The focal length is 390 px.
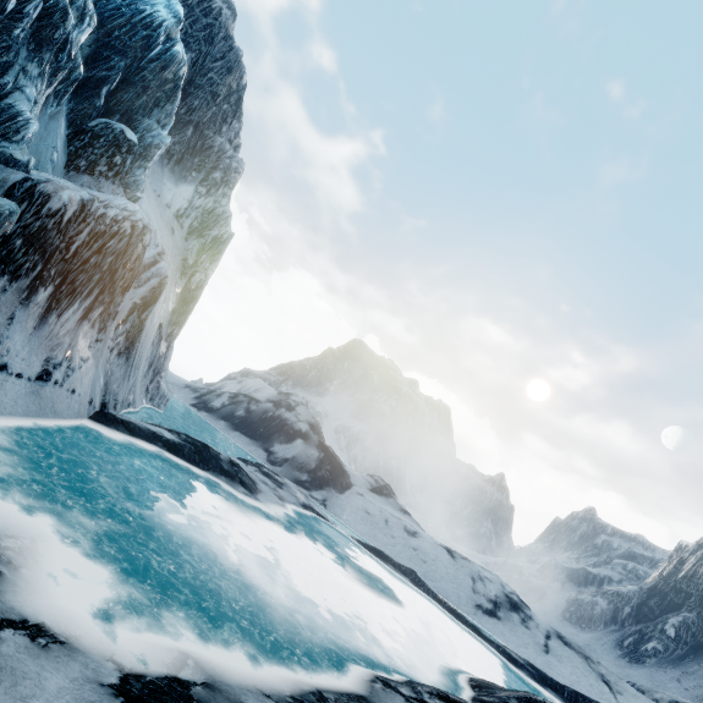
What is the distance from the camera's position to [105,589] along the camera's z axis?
590cm

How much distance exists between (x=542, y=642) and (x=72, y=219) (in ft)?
108

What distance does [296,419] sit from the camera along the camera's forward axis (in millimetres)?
36746

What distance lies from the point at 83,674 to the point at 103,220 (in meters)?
10.6

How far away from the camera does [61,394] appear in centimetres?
1089

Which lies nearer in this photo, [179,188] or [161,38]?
[161,38]

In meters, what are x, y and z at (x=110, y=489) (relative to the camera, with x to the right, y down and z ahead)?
(-5.73, 3.27, 9.43)

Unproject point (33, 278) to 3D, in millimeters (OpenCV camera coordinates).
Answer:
(-7728, -1797, 9462)

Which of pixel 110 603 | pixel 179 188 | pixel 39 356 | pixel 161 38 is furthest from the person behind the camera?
pixel 179 188

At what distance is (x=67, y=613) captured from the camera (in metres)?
4.87

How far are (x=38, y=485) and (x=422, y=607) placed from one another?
18.4 meters

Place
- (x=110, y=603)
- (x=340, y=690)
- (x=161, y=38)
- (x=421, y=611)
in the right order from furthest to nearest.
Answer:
1. (x=421, y=611)
2. (x=161, y=38)
3. (x=340, y=690)
4. (x=110, y=603)

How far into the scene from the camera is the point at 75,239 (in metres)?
10.2

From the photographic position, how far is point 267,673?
633 centimetres

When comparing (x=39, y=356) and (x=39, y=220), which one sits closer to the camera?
(x=39, y=220)

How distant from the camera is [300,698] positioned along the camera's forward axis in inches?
236

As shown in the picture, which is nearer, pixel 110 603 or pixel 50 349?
pixel 110 603

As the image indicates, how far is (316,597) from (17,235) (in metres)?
12.1

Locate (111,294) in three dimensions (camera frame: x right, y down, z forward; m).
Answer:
(-7.43, -1.80, 12.08)

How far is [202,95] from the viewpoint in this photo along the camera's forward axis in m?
24.1

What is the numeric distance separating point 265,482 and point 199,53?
25.7m

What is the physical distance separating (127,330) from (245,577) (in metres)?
9.92

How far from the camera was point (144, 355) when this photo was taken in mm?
19374
